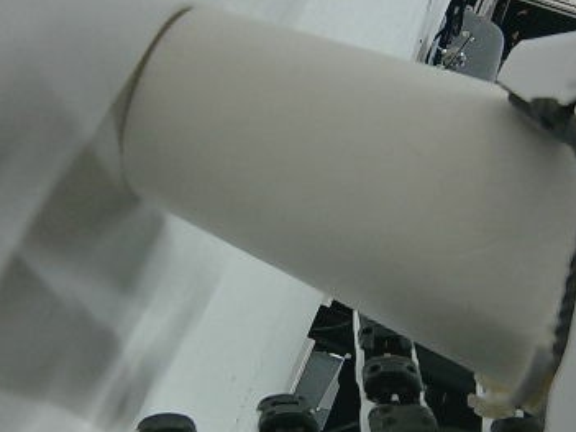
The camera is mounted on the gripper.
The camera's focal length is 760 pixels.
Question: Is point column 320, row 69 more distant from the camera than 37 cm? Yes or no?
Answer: No.

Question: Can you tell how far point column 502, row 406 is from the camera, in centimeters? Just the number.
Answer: 15.6

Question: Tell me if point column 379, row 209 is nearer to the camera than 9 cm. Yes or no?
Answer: No.

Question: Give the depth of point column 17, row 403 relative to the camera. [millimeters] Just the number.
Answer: 187

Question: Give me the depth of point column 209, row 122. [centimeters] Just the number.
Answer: 17.5

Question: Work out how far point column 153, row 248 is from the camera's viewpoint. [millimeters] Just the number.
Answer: 235

